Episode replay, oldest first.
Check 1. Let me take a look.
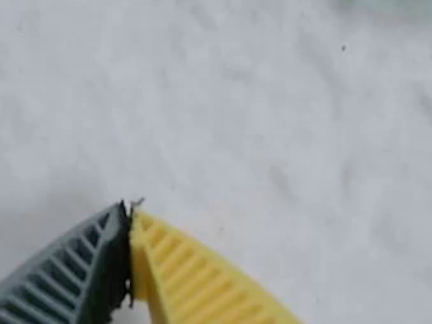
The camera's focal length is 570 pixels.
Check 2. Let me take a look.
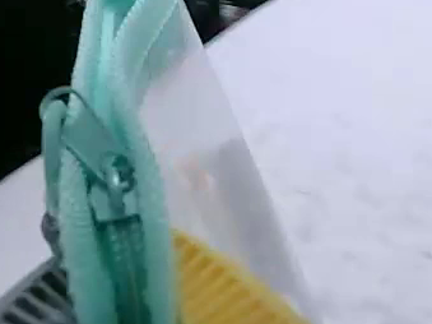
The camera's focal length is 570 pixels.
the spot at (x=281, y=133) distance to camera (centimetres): 43.9
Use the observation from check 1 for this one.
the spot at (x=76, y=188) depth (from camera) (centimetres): 14.8
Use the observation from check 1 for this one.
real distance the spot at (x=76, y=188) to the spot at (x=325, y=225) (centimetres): 6.3
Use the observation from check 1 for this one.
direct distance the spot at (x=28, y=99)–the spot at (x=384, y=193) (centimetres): 9.3
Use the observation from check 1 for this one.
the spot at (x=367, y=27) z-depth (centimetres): 14.0
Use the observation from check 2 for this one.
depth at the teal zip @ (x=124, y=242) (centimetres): 10.7
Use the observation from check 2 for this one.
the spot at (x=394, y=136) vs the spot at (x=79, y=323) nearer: spot at (x=79, y=323)
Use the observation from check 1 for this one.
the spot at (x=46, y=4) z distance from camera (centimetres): 15.4
